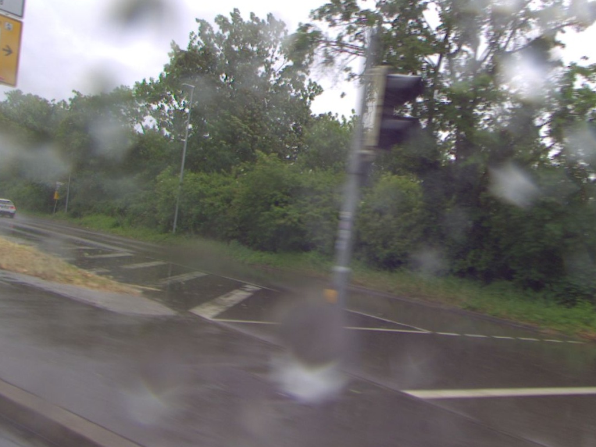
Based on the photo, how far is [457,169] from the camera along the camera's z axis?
65.1 ft

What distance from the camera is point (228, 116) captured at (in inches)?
1472

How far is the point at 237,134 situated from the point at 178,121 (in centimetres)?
1689

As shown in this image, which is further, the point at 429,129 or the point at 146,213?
the point at 146,213

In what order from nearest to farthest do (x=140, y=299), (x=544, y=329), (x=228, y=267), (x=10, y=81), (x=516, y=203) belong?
(x=140, y=299), (x=544, y=329), (x=10, y=81), (x=516, y=203), (x=228, y=267)

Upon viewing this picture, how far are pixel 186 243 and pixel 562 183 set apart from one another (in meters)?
19.5

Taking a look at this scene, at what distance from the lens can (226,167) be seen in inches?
1435

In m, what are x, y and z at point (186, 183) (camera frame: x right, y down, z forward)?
(-6.26, -2.16, 33.38)

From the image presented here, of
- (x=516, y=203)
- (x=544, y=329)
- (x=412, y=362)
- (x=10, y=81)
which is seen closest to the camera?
(x=544, y=329)

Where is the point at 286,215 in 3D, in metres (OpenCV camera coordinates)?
(-0.45, -0.34, 24.77)

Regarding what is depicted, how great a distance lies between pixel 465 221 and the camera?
18265mm

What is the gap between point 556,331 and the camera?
13459 mm

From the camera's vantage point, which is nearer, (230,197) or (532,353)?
(532,353)

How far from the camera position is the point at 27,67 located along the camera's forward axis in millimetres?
15017

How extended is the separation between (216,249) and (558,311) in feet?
55.1

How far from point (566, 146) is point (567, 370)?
6.09 meters

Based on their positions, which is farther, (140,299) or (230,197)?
(230,197)

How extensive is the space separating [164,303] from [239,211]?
1560 cm

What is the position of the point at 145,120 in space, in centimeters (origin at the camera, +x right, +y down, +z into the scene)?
(-1336, -880, 5274)

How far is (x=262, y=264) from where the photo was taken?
24.0 m

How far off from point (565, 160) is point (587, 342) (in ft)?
17.1

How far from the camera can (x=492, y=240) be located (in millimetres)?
18372

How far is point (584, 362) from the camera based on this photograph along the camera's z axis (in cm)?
1344
